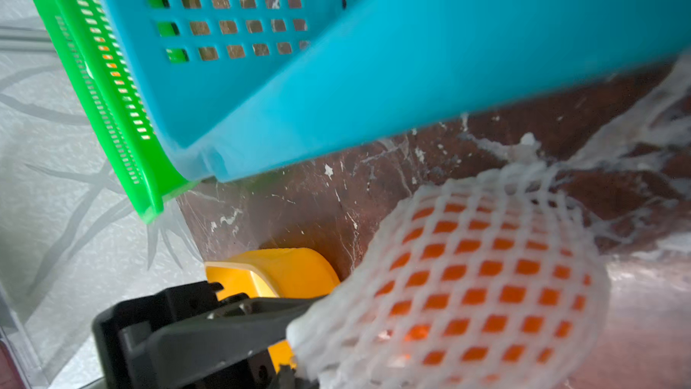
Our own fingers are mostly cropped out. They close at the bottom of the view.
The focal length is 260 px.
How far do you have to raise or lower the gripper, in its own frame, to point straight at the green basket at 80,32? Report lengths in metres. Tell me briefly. You'd move 0.131 metres up.
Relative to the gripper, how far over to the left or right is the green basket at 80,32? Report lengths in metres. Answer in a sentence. Measured sideways from the fingers, the position of the green basket at 80,32 is 0.230 metres left.
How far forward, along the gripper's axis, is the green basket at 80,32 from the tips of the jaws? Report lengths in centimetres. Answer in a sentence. To be level with the green basket at 80,32, the gripper must still advance 20.4 centimetres.
